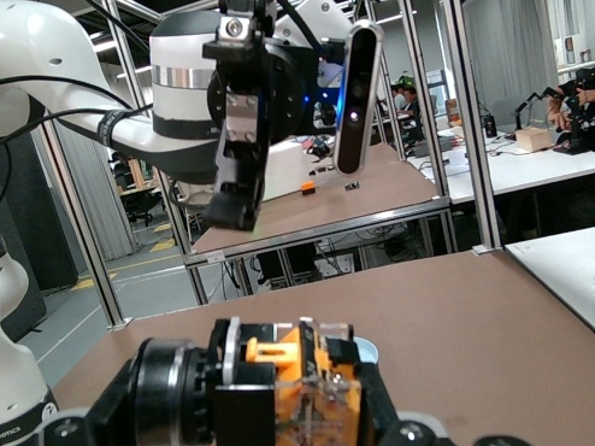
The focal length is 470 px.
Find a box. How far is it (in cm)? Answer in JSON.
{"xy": [532, 139], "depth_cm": 246.7}
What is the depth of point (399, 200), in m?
2.09
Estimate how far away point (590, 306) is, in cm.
90.8
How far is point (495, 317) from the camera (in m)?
0.96
